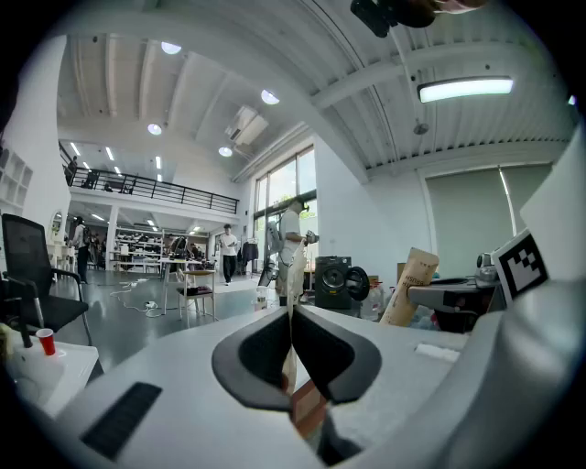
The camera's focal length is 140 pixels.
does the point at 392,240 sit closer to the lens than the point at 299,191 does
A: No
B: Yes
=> B
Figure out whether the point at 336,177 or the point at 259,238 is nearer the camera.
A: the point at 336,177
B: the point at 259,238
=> A
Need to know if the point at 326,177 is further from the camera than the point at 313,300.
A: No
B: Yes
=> B
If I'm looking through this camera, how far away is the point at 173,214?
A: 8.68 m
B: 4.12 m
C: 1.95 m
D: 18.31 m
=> B
